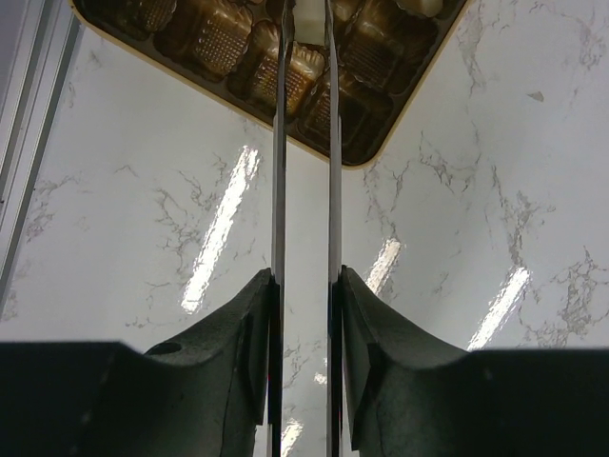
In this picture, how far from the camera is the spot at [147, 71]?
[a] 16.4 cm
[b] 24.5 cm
[b] 24.5 cm
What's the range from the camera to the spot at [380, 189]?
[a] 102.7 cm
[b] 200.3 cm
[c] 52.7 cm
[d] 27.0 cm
[d] 27.0 cm
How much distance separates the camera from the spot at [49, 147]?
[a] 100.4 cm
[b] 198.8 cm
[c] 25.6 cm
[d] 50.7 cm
[c] 25.6 cm
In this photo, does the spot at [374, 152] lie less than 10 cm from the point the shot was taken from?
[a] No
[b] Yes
[a] No
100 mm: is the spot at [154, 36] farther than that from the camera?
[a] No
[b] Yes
[b] Yes
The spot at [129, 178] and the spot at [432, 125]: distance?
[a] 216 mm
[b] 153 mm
[a] 216 mm
